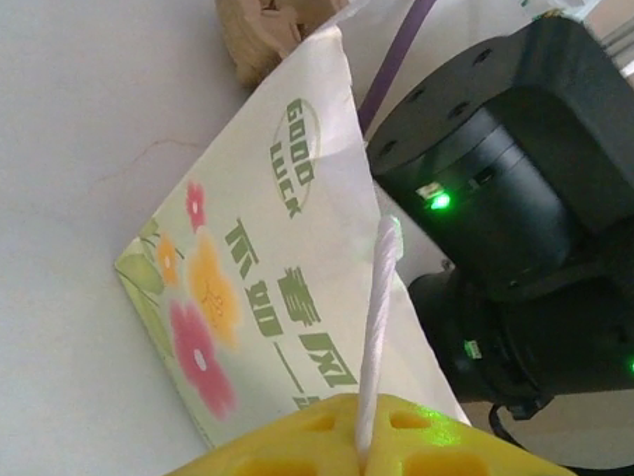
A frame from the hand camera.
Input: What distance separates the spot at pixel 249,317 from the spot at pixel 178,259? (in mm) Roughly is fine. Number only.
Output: 54
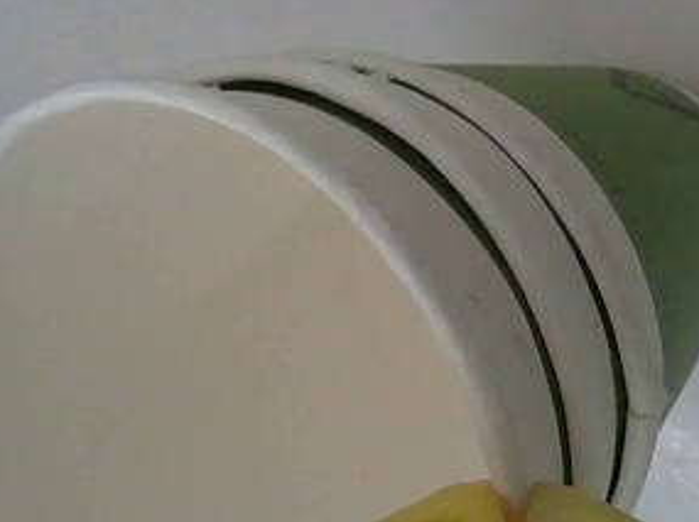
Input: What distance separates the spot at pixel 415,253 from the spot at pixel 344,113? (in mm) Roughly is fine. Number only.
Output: 22
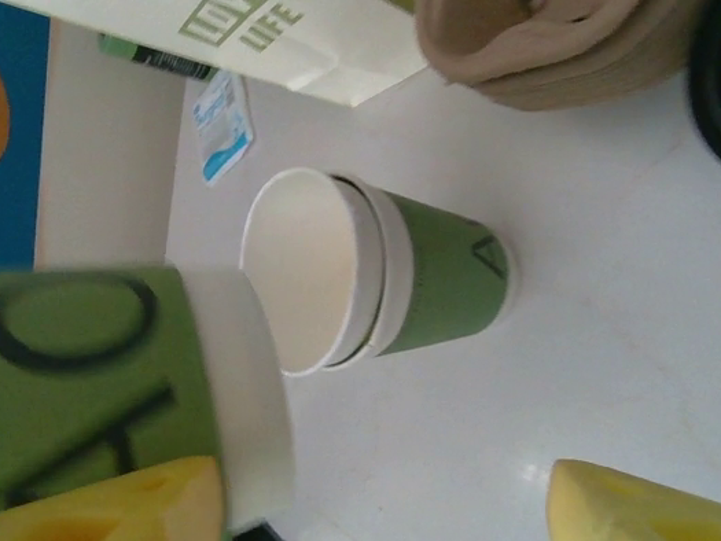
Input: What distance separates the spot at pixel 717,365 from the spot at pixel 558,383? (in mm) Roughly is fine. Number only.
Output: 73
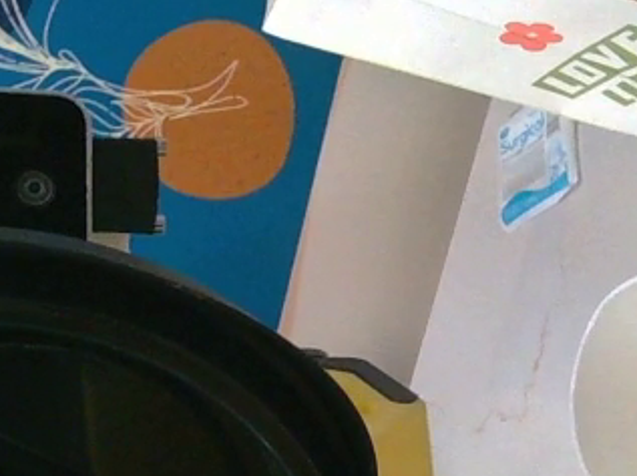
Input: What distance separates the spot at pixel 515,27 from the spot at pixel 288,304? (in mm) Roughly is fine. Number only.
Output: 503
